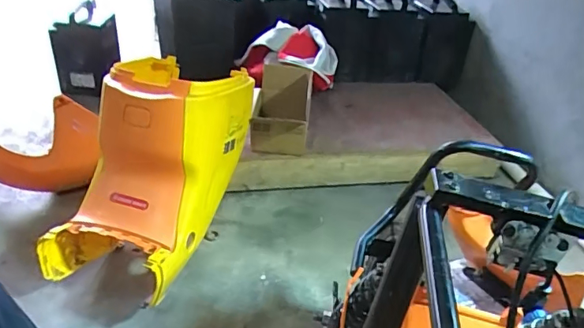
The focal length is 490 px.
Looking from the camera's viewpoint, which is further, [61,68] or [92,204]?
[61,68]

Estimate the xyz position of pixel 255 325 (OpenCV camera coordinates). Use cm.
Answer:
(-7.6, 33.3, 101.6)

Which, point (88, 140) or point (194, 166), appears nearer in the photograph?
point (194, 166)

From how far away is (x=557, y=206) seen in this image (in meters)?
0.428

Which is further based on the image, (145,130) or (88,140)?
(88,140)

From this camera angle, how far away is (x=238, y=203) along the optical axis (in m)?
1.302

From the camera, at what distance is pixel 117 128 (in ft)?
3.235

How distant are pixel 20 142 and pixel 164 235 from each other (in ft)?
2.558

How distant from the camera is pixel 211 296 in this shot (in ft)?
3.525

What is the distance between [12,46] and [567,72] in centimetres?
178.2

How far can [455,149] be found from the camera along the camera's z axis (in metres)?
0.739

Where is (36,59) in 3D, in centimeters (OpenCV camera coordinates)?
(-88.1, -36.1, 170.0)

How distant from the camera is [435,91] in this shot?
65.77 inches

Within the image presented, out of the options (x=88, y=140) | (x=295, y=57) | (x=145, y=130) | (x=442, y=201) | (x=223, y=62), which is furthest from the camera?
(x=223, y=62)

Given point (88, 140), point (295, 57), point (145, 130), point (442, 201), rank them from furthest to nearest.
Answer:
point (295, 57) > point (88, 140) > point (145, 130) > point (442, 201)

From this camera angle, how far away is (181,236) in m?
1.006

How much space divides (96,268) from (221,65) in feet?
2.535

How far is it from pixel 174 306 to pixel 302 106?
60.6 centimetres

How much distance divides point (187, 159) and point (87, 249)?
305 millimetres

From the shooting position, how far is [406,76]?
1.779m

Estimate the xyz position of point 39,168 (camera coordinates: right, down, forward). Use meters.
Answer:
(-0.627, 0.011, 1.224)

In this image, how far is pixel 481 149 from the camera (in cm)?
73.6

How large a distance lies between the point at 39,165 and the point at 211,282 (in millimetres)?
533
